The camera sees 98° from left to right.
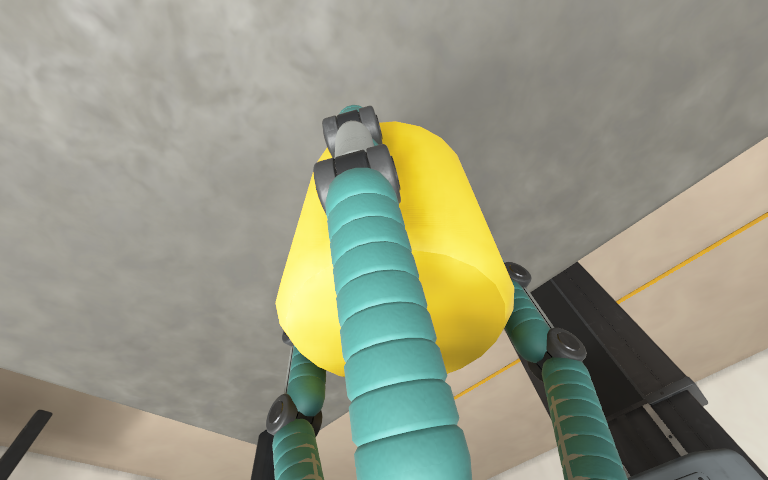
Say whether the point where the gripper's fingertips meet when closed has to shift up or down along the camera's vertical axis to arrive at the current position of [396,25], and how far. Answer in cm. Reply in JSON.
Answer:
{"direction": "up", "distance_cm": 18.1}

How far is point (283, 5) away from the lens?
27.4 centimetres

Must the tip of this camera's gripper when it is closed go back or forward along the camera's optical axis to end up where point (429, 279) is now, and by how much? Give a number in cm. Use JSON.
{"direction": "back", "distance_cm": 6.9}

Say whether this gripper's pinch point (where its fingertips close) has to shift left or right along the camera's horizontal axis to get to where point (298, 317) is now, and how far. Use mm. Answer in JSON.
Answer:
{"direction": "left", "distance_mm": 30}

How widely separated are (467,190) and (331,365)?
9.2 cm

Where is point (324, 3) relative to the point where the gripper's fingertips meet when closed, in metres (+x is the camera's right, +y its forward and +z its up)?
(-0.049, 0.101, 0.190)

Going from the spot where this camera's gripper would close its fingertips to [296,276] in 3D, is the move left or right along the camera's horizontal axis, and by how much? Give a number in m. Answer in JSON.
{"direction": "left", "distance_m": 0.029}

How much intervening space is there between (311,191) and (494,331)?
0.095 meters

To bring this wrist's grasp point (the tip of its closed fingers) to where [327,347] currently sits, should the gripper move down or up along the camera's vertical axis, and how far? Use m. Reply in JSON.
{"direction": "down", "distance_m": 0.048}

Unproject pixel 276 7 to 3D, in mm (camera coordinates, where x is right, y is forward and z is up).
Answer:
(-88, 275, 191)

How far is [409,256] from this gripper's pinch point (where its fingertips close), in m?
0.115

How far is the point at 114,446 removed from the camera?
2.043 meters

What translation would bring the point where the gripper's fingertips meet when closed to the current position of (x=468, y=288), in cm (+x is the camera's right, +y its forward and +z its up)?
(2.8, -6.6, -2.2)

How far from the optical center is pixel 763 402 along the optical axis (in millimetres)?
2136

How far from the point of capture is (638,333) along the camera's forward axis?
0.688m

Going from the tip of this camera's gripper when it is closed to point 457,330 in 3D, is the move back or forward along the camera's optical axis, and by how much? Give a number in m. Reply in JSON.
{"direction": "back", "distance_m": 0.051}

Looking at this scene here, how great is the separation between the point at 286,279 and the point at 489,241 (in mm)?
71

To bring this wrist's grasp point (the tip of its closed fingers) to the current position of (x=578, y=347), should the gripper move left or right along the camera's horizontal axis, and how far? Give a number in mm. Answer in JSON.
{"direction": "right", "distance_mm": 73}

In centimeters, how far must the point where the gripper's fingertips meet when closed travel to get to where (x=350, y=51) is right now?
20.5

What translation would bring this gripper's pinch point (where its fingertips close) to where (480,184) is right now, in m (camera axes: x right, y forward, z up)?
(0.112, 0.213, 0.059)
